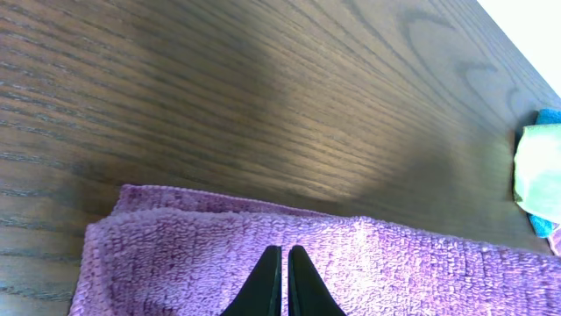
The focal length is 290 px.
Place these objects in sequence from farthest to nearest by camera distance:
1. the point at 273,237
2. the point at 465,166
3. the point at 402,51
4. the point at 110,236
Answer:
the point at 465,166 > the point at 402,51 > the point at 273,237 > the point at 110,236

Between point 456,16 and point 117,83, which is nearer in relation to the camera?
point 117,83

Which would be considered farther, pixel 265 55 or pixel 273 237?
pixel 265 55

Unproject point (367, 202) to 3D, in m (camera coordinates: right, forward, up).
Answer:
(0.061, 0.205, -0.032)

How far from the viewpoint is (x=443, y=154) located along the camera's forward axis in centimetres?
26.9

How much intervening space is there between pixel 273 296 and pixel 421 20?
11.10 inches

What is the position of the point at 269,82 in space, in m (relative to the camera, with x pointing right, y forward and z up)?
(-0.007, 0.163, 0.043)

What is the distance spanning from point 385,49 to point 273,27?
10.7 centimetres

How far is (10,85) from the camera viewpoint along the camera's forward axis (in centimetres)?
10.1

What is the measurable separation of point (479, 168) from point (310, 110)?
24.8 cm

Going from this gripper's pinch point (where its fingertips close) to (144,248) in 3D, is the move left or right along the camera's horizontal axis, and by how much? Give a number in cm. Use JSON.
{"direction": "left", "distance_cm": 5.2}

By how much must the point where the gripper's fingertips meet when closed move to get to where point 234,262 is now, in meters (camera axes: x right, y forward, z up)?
(-0.020, 0.029, -0.011)

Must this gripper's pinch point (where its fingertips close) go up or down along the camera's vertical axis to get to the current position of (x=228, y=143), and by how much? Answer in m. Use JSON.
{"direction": "up", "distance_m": 0.041}

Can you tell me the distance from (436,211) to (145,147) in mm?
246

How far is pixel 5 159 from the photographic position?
0.099 m

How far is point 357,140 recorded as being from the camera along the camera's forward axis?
202 millimetres

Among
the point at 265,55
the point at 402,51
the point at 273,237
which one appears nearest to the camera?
the point at 273,237

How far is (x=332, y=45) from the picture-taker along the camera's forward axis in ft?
0.633

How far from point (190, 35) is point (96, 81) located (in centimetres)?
4.8

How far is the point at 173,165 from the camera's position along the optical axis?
13.1cm

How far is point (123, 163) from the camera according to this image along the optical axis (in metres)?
0.119

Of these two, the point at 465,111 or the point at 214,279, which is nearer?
the point at 214,279

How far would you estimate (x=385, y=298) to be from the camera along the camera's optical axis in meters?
0.157

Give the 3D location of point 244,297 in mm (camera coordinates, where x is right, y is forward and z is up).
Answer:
(-8, 61, -30)

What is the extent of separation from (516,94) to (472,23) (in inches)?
5.84

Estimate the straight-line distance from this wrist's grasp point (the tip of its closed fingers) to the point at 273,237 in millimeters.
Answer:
34

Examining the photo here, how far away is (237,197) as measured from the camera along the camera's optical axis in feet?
0.484
